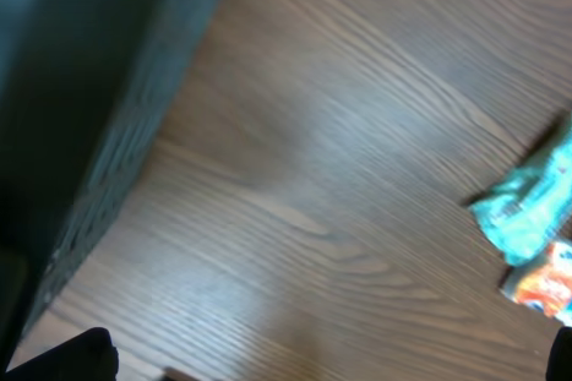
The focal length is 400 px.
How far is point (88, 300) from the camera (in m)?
0.357
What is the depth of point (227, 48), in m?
0.312
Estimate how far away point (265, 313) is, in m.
0.378
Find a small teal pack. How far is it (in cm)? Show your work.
Position in the image: (522, 213)
Edges: (525, 162), (570, 214)
Apparent size = √((570 - 525)² + (214 - 162)²) = 69 px
Actual size ≈ 6.0 cm
Depth = focal length · actual size / apparent size = 400 · 6.0 / 69 = 34.8 cm
